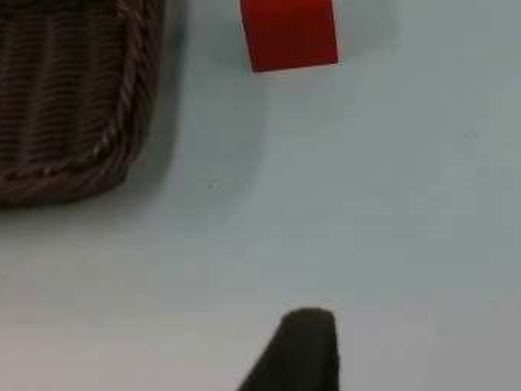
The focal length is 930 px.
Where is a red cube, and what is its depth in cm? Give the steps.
Position in the image: (290, 8)
Edge pixels: (240, 14), (333, 4)
Apparent span = √((333 - 240)² + (14 - 4)²) = 94 px
Actual span ≈ 4.9 cm
Depth = focal length · actual span / apparent span = 930 · 4.9 / 94 = 48.5 cm
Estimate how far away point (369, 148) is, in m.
0.490
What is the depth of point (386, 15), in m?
0.553
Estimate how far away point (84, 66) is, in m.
0.513
